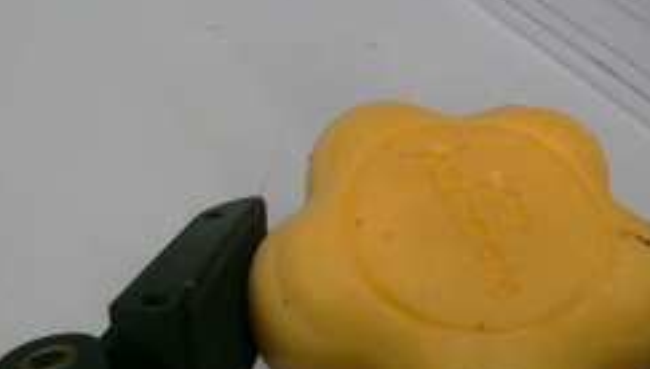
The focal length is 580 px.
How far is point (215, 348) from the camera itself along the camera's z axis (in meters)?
0.075

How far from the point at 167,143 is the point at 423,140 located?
9.9 cm

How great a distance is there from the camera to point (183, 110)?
167mm

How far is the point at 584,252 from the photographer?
0.069 meters

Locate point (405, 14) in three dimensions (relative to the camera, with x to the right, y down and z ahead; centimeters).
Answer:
(2.5, -5.2, 17.9)

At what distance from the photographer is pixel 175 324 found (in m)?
0.067

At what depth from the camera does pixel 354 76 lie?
0.553 feet

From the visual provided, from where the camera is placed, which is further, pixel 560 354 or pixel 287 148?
pixel 287 148

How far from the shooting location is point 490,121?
3.20 inches

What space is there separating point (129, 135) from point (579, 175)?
0.124m

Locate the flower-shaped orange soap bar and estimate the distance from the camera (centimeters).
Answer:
(472, 287), 6.7 centimeters

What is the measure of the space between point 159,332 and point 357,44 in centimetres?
12.5

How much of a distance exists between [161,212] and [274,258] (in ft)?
0.267

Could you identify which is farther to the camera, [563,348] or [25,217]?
[25,217]

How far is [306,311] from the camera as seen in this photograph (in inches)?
2.80

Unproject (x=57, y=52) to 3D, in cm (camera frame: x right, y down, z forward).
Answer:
(-7.6, -3.8, 18.1)

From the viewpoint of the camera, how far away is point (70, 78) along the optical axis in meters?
0.176

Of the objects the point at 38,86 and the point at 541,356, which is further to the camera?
the point at 38,86
